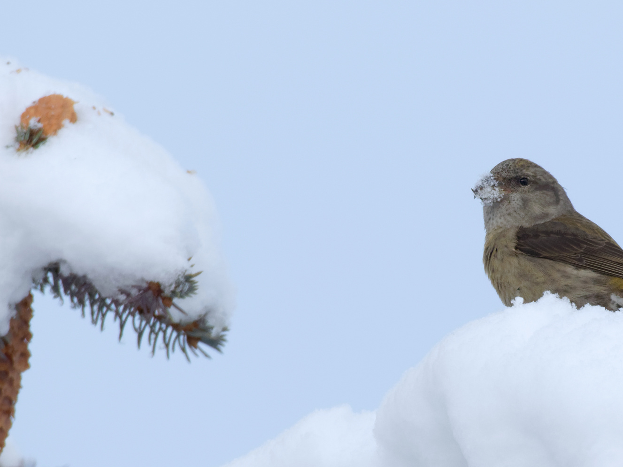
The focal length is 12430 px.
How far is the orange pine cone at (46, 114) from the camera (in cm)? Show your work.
Edge pixels: (20, 116), (76, 116)
Actual size ≈ 2.2 cm
Size in the image = 76 − 20 = 56 px
Depth = focal length × actual size / size in the image = 12430 × 2.2 / 56 = 488.3 cm
